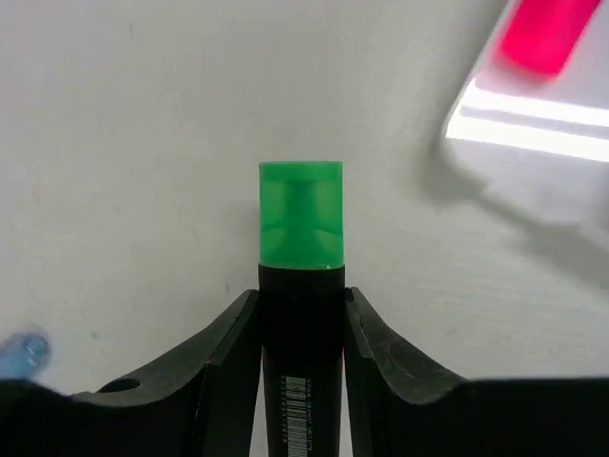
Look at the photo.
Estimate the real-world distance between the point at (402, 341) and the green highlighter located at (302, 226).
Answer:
47 mm
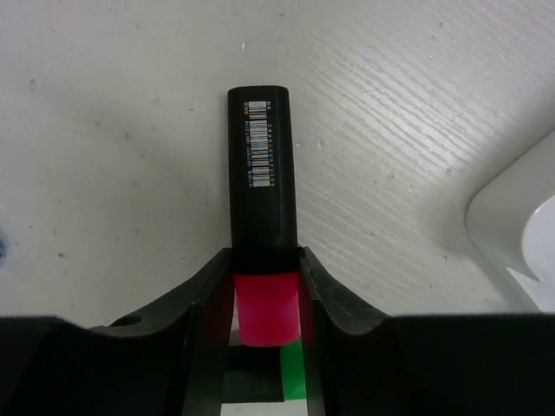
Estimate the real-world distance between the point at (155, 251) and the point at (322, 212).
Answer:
76 mm
